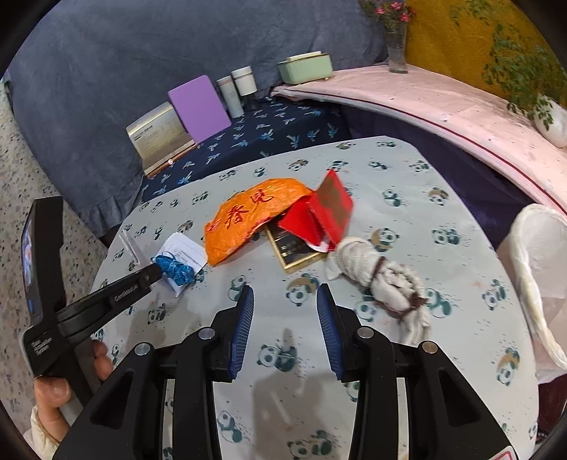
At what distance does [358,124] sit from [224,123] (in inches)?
19.20

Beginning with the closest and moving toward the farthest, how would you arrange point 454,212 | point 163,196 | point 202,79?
point 454,212, point 163,196, point 202,79

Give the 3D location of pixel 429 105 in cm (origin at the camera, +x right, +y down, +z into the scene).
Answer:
(31.3, -28.7, 33.5)

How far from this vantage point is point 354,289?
196mm

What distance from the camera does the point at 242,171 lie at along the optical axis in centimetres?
39.9

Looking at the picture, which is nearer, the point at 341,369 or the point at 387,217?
the point at 341,369

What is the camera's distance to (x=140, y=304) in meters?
0.252

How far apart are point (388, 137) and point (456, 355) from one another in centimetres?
39.2

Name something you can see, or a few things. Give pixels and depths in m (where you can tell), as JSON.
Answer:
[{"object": "white plastic bag", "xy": [538, 268]}, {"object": "rolled white cloth", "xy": [379, 276], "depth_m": 0.162}, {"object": "red packet", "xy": [326, 212], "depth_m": 0.208}]

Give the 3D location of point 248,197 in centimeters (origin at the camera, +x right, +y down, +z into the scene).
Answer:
(-4.6, -5.1, 27.3)

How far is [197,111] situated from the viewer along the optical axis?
25.53 inches

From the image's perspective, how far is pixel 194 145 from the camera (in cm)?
67.1

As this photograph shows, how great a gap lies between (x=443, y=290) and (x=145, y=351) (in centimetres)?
22.6

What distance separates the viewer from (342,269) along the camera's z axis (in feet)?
0.632

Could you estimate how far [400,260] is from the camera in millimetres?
199

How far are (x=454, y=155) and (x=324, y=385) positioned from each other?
571 millimetres

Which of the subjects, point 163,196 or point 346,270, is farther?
point 163,196

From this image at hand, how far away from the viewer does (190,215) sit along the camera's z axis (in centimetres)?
35.5
